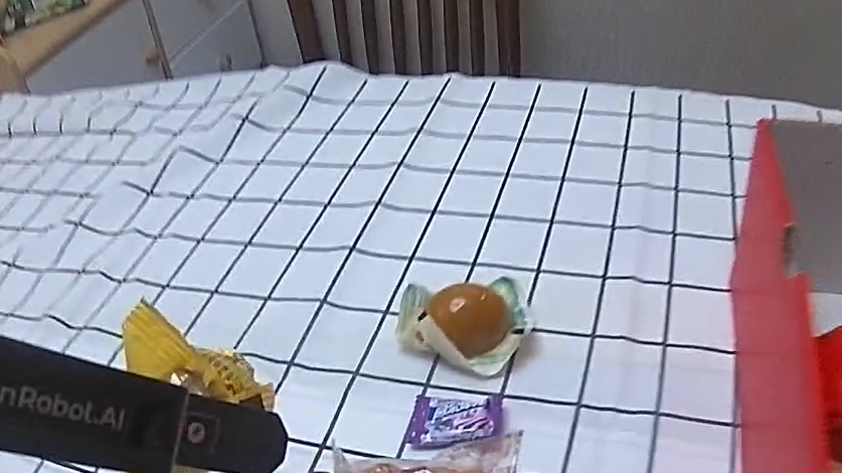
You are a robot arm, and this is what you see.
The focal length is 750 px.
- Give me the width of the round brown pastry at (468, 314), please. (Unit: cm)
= 4
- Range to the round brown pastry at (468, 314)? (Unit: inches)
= 14
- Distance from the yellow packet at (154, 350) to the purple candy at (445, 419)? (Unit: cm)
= 18
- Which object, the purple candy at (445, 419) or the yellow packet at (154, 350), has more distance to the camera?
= purple candy
